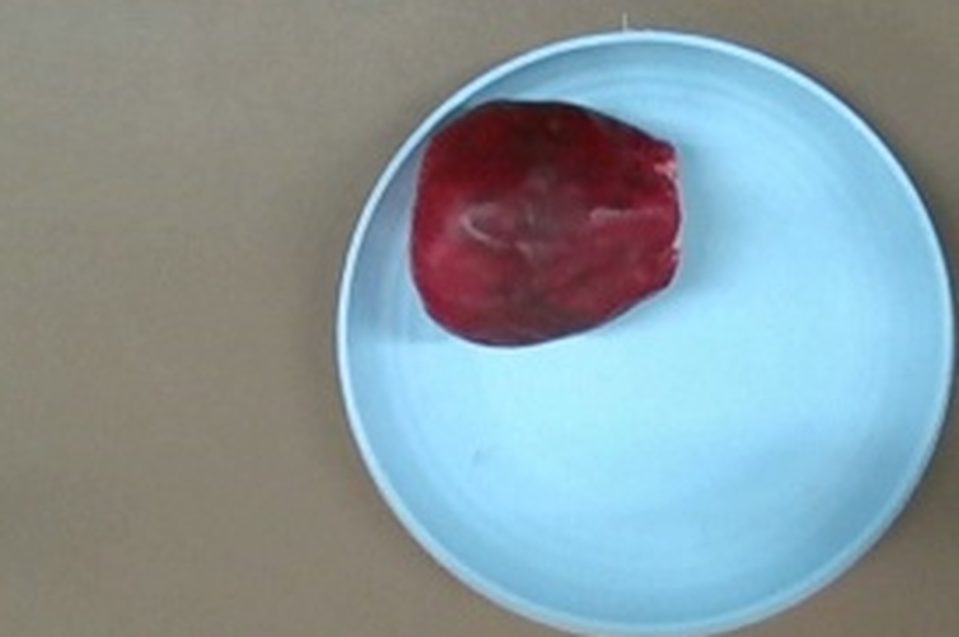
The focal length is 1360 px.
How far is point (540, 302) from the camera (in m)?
0.372
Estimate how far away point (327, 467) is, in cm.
47.8
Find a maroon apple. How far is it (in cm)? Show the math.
Pixel: (547, 218)
Endpoints: (411, 224), (680, 224)
Span in the image = 680 - 411 = 269 px
Real span ≈ 7.4 cm
Distance = focal length * real span / span in the image = 1360 * 7.4 / 269 = 37.4 cm
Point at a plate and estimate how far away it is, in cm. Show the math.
Pixel: (663, 474)
Endpoints: (337, 336), (953, 336)
Span in the image = 953 - 337 = 616 px
Real span ≈ 19.9 cm
Distance = focal length * real span / span in the image = 1360 * 19.9 / 616 = 43.9 cm
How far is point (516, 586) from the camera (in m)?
0.459
